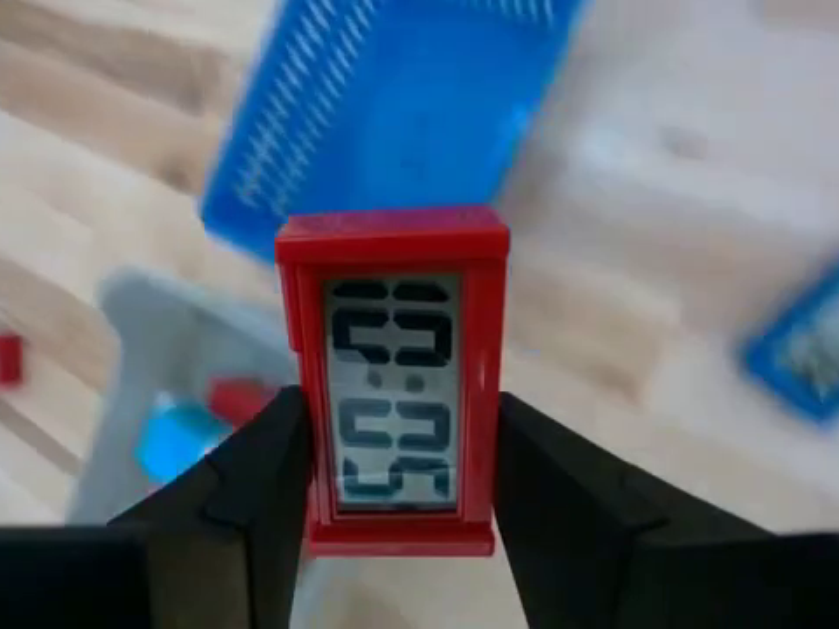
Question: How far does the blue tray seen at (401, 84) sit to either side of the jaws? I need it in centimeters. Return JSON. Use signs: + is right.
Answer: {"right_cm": 1.6}

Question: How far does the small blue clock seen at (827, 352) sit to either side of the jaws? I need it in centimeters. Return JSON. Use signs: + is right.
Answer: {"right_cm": 15.8}

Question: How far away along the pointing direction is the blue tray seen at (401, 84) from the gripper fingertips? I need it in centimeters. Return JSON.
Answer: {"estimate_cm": 19.7}

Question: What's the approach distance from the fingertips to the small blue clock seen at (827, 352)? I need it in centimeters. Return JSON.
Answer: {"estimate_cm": 8.4}

